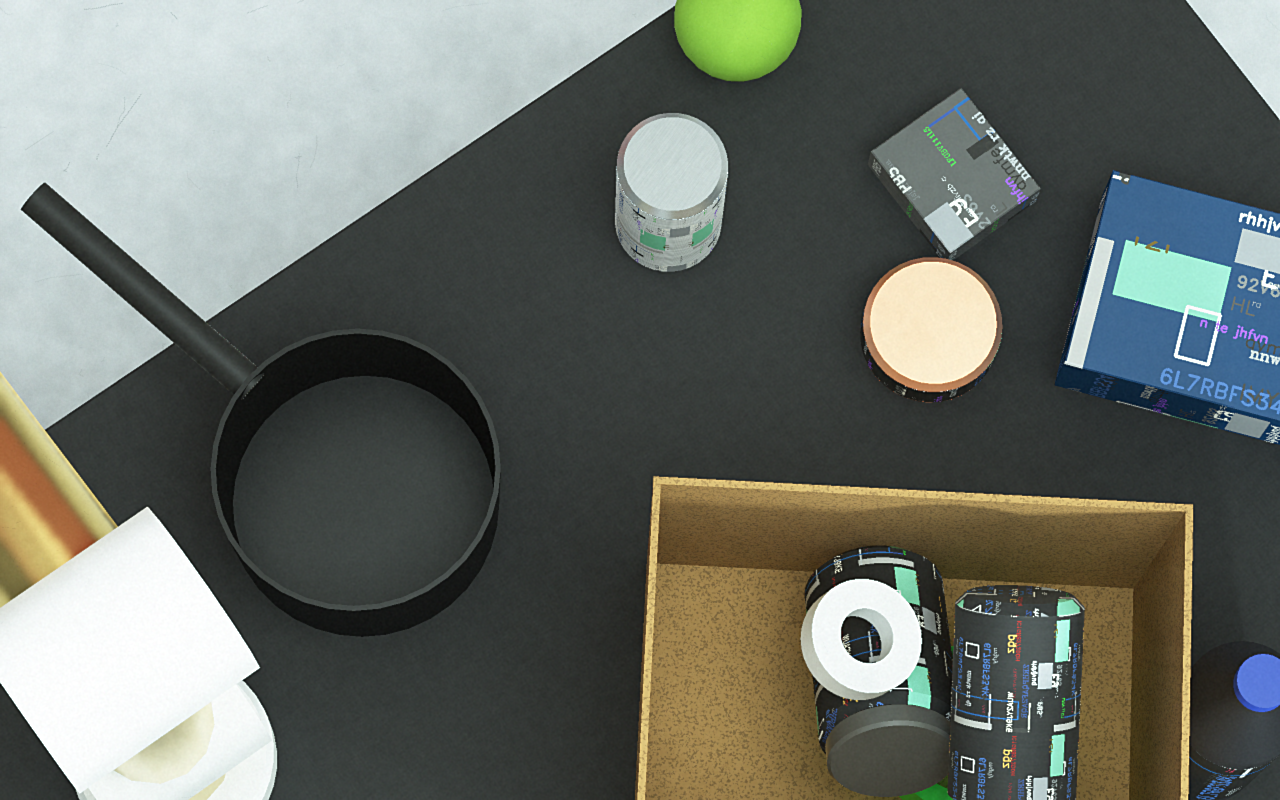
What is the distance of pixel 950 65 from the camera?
252.5 centimetres

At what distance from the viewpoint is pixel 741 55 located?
8.079ft

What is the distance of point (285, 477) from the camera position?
2450 millimetres

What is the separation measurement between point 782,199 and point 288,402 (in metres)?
0.33

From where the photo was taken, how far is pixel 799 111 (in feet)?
8.26

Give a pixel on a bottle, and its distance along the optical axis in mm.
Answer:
(1232, 718), 2236 mm

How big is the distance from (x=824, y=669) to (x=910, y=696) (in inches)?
2.37

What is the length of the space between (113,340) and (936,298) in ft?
2.85

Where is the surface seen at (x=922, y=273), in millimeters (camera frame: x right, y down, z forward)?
(173, -77, 2455)

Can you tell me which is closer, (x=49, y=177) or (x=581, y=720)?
(x=581, y=720)

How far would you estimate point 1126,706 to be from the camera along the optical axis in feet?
7.96

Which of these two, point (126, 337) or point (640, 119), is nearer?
point (640, 119)

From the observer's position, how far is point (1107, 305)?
7.979 feet

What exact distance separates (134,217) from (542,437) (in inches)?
29.67

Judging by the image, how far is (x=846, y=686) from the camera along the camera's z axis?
88.45 inches

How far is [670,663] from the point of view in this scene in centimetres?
242.7

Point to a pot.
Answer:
(329, 456)

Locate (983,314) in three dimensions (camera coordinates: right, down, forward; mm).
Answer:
(209, -52, 2450)

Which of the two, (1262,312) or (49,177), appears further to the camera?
(49,177)
